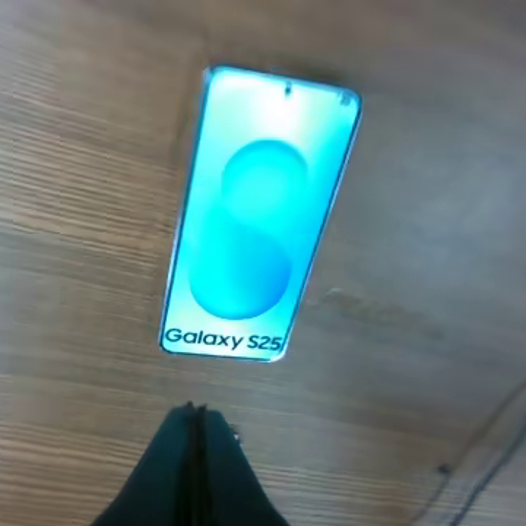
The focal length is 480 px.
If the gripper moves 30 centimetres in the direction it points, is it still short of the phone @ column 262, row 212, or not? (Y/N) N.
How far should the hand move laterally to line up with the phone @ column 262, row 212 in cm? No need to be exact. Tell me briefly. It's 3 centimetres right.
